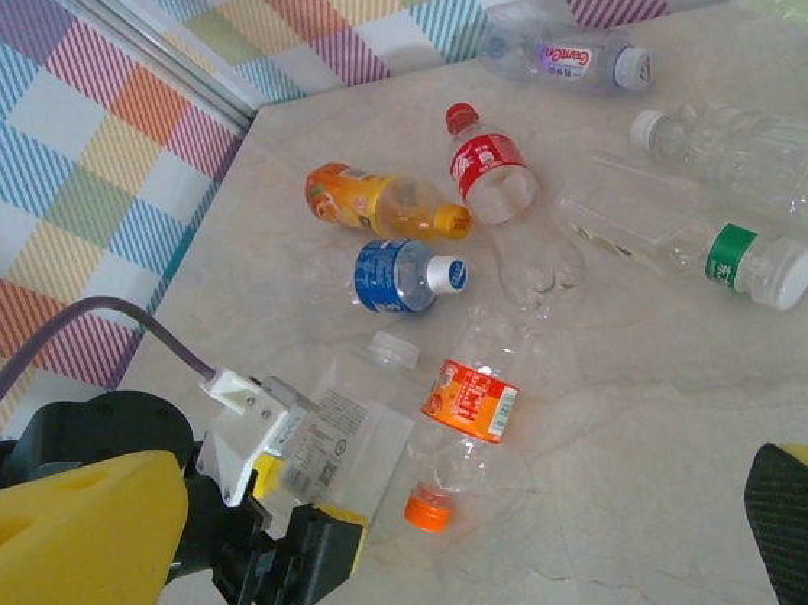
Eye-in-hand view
From the viewpoint of this photo, the bottle at [655, 219] is 36.4 cm away.
The lateral offset of the bottle at [655, 219] from the gripper fingertips is 12.5 cm to the right.
